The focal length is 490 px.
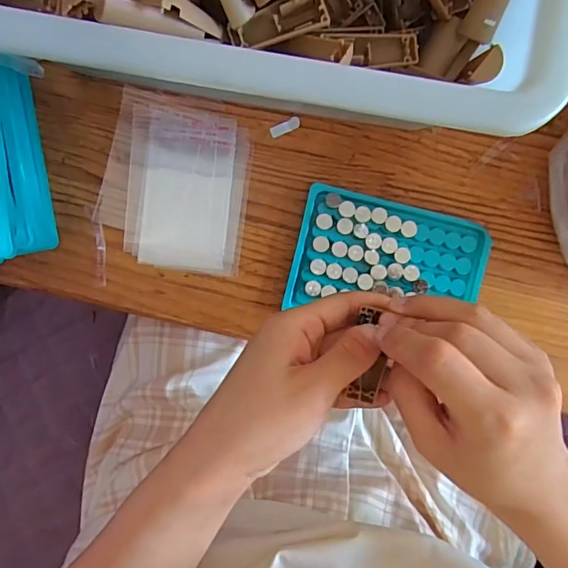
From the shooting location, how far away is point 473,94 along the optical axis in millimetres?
220

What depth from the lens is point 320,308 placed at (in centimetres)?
25.0

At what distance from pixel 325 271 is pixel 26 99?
228 mm

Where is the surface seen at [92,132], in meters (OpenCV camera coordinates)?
(-0.132, -0.105, 0.336)

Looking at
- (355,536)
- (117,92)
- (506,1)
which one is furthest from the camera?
(117,92)

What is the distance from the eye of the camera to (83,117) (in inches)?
13.25

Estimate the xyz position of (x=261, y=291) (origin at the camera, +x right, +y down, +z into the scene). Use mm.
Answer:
(-16, 5, 346)

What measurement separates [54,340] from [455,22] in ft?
1.296

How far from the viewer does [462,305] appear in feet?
0.752

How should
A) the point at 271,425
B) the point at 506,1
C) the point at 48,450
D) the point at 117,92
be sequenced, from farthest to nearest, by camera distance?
the point at 48,450
the point at 117,92
the point at 506,1
the point at 271,425

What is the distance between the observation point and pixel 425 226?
1.129 ft

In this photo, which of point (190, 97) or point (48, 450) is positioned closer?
point (190, 97)

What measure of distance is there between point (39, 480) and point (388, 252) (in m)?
0.364

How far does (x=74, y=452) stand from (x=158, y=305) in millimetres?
188

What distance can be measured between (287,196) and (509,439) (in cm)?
21.2

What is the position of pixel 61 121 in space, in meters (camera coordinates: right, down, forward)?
(-0.155, -0.113, 0.337)

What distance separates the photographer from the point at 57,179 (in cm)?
33.9

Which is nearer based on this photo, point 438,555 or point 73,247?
point 438,555

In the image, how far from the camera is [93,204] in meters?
0.339

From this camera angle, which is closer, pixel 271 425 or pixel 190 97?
pixel 271 425

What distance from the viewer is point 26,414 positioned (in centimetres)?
43.4

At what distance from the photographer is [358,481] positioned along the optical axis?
0.333 meters

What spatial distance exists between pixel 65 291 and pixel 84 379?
4.71 inches
